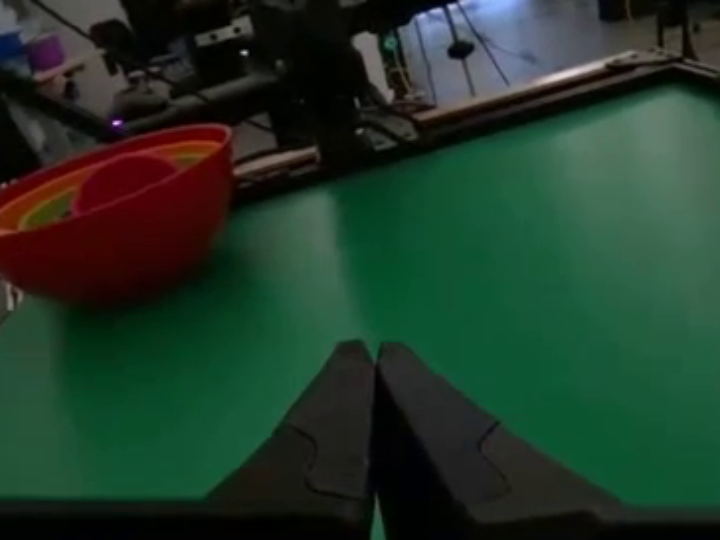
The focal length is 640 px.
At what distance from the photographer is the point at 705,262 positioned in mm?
401

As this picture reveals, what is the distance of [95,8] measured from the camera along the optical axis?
453.2cm

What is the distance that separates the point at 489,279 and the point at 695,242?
0.129m

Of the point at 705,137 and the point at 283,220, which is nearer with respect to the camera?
the point at 705,137

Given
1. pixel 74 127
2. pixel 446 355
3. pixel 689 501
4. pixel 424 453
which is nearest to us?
pixel 424 453

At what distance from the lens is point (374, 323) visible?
43.3cm

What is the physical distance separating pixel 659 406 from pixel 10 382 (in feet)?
1.490

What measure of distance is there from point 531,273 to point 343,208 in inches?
9.68

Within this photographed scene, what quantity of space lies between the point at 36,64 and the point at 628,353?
3115mm

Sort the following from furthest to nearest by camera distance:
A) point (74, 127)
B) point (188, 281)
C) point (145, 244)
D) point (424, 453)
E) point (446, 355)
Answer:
1. point (74, 127)
2. point (188, 281)
3. point (145, 244)
4. point (446, 355)
5. point (424, 453)

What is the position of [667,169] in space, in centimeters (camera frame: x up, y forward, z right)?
(8.1, 53.0, 24.4)

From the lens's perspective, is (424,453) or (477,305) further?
(477,305)

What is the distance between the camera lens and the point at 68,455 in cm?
38.5

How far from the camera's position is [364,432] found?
7.4cm

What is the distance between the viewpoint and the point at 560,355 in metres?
0.357

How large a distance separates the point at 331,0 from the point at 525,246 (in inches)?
9.70

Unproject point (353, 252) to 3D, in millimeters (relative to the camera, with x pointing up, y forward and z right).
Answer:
(15, 542, -7)

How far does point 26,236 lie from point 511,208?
38.1cm

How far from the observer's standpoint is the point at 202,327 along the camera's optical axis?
493 millimetres

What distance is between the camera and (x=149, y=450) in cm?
37.2

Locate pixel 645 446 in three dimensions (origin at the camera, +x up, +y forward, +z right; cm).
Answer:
(-7.6, 28.9, 12.3)

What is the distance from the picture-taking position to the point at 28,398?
1.510ft

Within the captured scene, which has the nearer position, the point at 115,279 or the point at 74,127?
the point at 115,279
